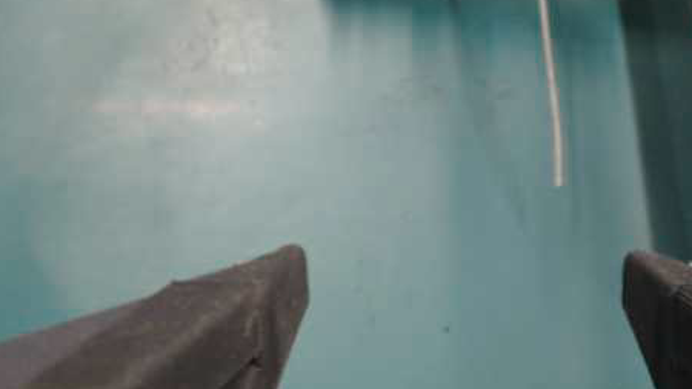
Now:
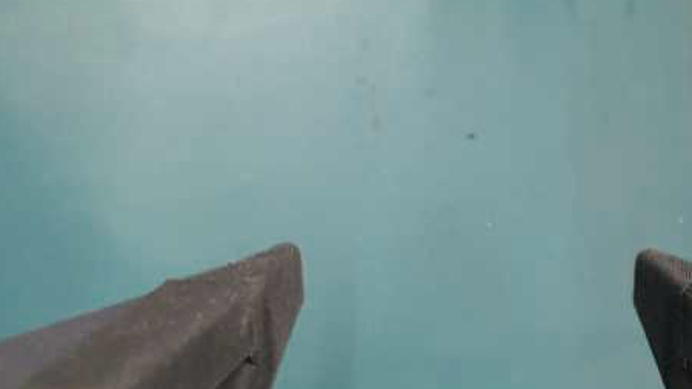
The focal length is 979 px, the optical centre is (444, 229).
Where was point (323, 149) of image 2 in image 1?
[329, 342]
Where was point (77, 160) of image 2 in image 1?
hidden
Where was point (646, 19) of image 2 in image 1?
[582, 238]
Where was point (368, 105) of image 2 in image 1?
[364, 307]
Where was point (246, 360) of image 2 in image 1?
on the gripper
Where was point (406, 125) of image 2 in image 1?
[394, 322]
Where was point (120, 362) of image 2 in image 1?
on the gripper
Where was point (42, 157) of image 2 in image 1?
hidden
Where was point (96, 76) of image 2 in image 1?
[149, 287]
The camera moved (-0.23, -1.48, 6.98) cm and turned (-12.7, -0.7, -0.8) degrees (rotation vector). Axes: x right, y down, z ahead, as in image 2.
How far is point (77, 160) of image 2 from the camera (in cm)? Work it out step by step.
In image 1: hidden, so can't triangulate
Depth ≈ 25.7 cm
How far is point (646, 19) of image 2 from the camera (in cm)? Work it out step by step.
In image 1: (582, 238)
Lens distortion: small
Without the rotation = (582, 238) rotated by (12.7, 0.7, 0.8) degrees = (599, 20)
Disparity in x = 599 - 646 = -47 px
Pixels from centre = 599 - 444 = 155 px
Depth = (focal length * move right - pixels from centre * move ahead) / disparity = (979 * (-0.23) - 155 * 6.98) / (-47) = (-225.17 - 1081.9) / (-47) = -1307.07 / (-47) = 27.8 cm
